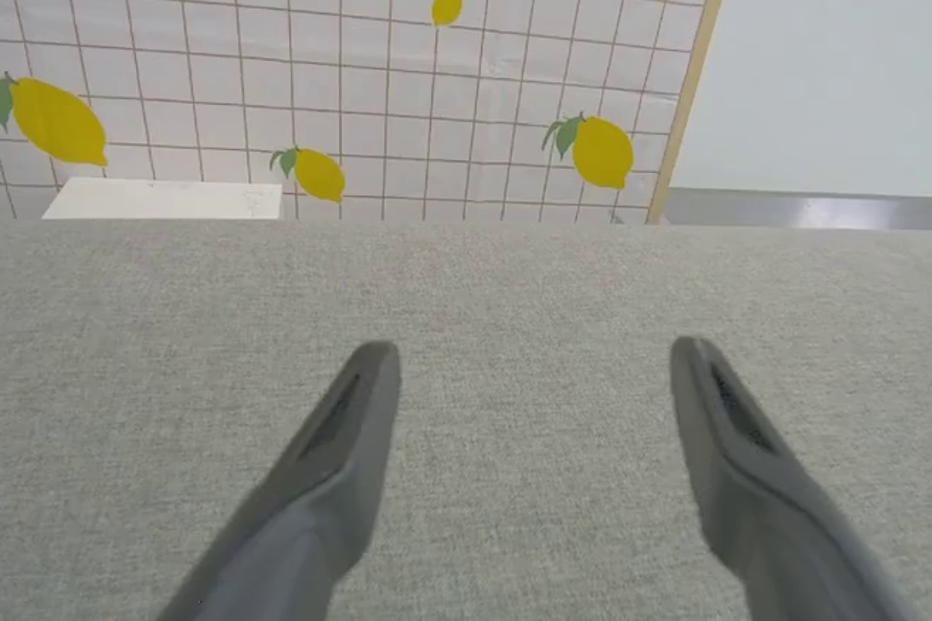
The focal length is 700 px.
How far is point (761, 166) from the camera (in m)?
1.14
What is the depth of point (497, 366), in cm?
23.4
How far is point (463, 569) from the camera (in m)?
0.16
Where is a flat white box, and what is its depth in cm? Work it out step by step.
Pixel: (162, 199)
Opposite edges: (56, 198), (281, 199)
Size in the image = √((281 - 56)² + (199 - 198)²) = 225 px
Physical size ≈ 22.6 cm
Distance from the camera = focal length × physical size / size in the image = 700 × 22.6 / 225 = 70.3 cm
